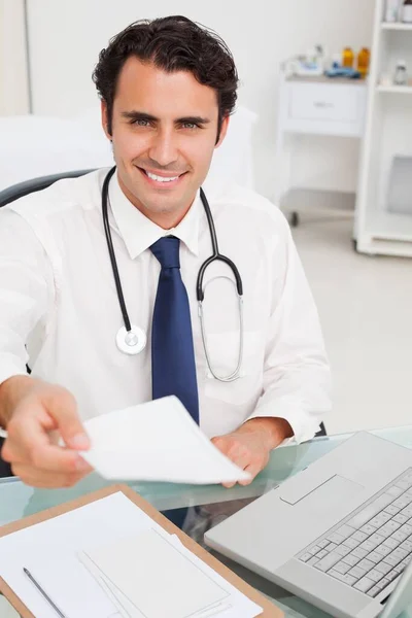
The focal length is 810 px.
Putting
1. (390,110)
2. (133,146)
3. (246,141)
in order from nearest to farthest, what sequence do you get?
(133,146), (246,141), (390,110)

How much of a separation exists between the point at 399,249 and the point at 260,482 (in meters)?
3.01

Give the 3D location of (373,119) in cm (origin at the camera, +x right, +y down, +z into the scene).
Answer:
(80, -90, 388)

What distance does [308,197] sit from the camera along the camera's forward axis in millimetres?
4301

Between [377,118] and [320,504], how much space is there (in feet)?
10.8

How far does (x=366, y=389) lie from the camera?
8.96ft

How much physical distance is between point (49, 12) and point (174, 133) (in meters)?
3.75

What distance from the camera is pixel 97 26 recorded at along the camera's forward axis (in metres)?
4.59

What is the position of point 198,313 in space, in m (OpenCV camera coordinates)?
(-0.01, 0.01, 1.35)

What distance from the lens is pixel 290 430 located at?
1.27 meters

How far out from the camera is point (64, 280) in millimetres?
1297

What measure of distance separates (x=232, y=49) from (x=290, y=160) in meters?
0.68

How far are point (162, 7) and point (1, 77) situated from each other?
97cm

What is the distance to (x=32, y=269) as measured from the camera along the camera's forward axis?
126 cm

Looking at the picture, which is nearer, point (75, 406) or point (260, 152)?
point (75, 406)

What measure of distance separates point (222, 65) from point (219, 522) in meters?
0.70

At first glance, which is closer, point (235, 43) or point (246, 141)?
point (246, 141)

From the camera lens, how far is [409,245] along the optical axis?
4055mm

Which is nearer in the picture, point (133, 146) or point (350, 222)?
point (133, 146)

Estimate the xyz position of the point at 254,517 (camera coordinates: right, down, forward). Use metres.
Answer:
(0.06, 0.26, 1.00)

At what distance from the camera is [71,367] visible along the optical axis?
4.33 feet

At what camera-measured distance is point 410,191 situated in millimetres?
4176

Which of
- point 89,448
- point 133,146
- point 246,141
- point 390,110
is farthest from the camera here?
point 390,110
